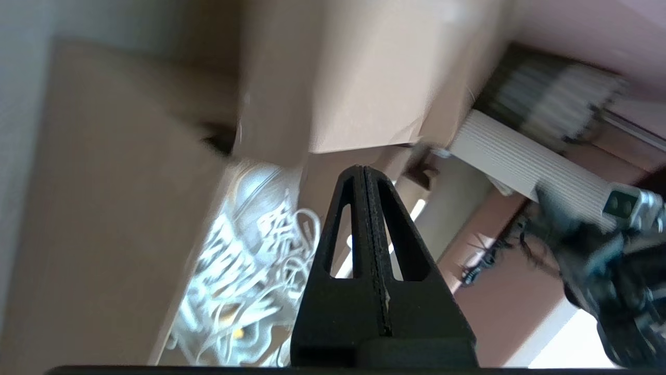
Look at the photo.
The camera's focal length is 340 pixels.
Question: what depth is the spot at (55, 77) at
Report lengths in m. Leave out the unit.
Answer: 0.180

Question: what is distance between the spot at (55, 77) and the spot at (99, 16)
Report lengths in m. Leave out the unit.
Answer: 0.040

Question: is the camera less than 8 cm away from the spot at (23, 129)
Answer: No.

